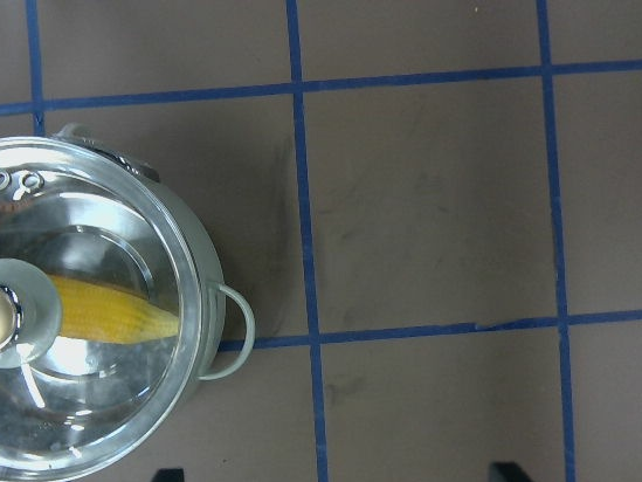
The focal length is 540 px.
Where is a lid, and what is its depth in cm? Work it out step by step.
Position in the image: (91, 221)
Endpoints: (59, 139), (59, 481)
Span in the image = 481 - 139 = 342 px
Physical span ≈ 23.0 cm
Depth = focal length × physical span / span in the image = 540 × 23.0 / 342 = 36.3 cm
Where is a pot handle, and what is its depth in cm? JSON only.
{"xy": [232, 335], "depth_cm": 50.0}
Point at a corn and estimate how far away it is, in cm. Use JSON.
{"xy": [109, 309], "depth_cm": 38.8}
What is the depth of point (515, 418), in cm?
50.6
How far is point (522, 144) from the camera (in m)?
0.501
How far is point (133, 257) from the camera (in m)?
0.398
